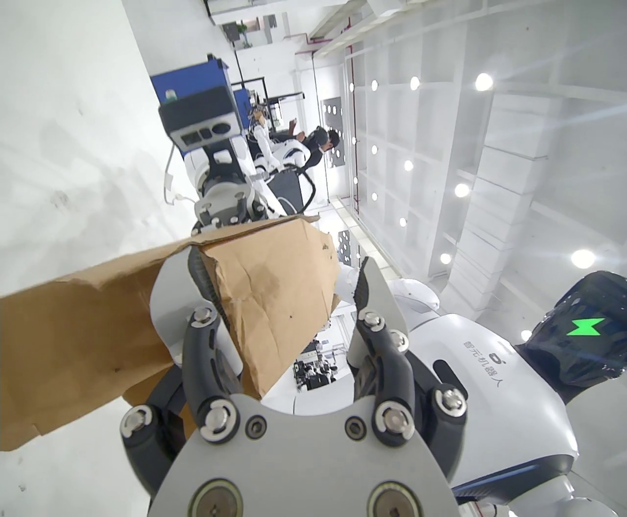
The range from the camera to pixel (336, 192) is 722 centimetres.
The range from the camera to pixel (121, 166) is 34 centimetres.
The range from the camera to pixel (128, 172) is 35 centimetres.
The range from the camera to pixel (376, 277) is 11 centimetres.
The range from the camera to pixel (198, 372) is 7 centimetres.
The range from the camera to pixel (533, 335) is 45 centimetres.
